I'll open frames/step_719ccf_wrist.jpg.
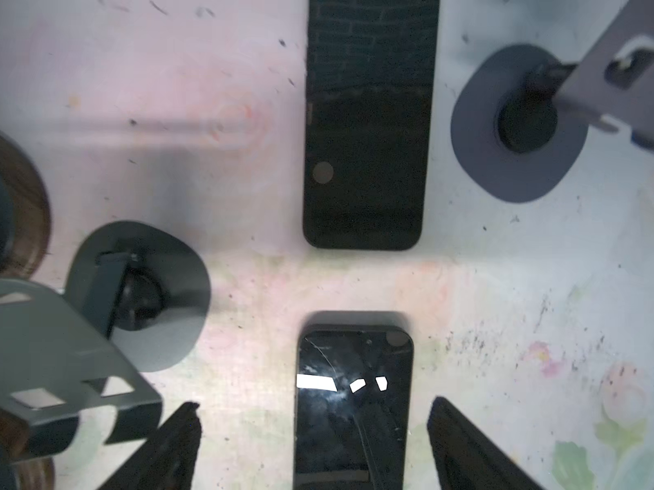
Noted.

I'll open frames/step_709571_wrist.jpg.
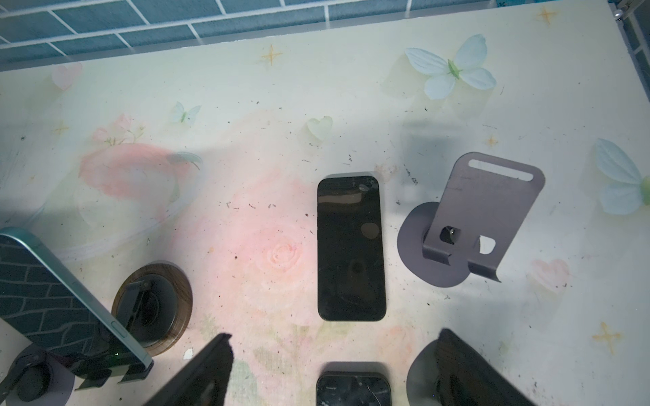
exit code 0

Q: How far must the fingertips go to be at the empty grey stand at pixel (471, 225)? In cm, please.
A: 14.8 centimetres.
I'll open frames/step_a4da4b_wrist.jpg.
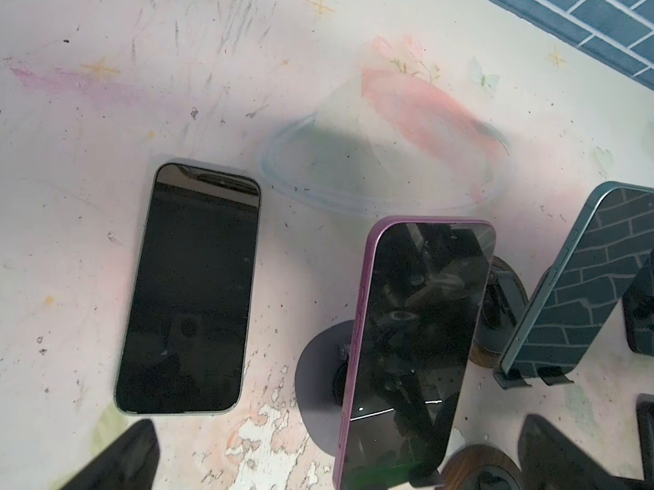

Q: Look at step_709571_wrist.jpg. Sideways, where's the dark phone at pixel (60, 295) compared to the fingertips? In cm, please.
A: Left 19.3 centimetres.
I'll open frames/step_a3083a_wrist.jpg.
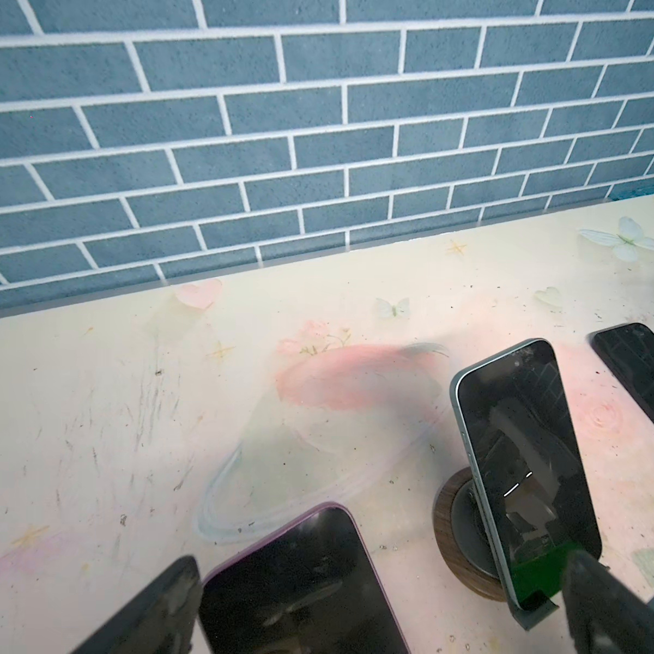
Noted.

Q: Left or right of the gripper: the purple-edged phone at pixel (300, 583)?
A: Left.
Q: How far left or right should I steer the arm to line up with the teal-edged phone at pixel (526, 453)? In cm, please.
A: Right 9.0 centimetres.
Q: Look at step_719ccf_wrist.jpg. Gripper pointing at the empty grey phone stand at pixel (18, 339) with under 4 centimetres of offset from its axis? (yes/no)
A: No.
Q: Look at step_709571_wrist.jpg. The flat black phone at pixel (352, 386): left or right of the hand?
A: Right.
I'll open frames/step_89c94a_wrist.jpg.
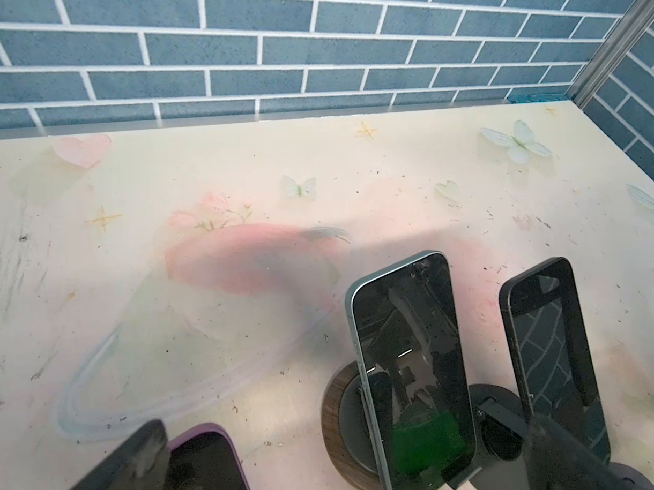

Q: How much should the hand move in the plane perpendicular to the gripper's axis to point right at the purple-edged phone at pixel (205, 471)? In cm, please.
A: Left 5.6 centimetres, then down 6.5 centimetres.
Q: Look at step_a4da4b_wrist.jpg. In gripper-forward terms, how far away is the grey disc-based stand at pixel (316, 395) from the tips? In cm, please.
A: 11.7 centimetres.
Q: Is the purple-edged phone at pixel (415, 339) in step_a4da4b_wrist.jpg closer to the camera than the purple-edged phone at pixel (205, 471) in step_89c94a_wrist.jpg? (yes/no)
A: No.
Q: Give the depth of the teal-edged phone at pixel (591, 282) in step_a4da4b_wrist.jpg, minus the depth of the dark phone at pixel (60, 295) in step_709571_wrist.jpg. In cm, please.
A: 8.2 centimetres.
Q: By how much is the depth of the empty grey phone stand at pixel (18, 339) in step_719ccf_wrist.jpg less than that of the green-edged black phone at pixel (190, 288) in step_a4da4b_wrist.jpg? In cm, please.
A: 15.8 centimetres.
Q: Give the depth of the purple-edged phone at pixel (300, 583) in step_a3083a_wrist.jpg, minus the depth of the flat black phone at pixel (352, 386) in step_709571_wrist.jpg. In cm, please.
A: -6.2 centimetres.
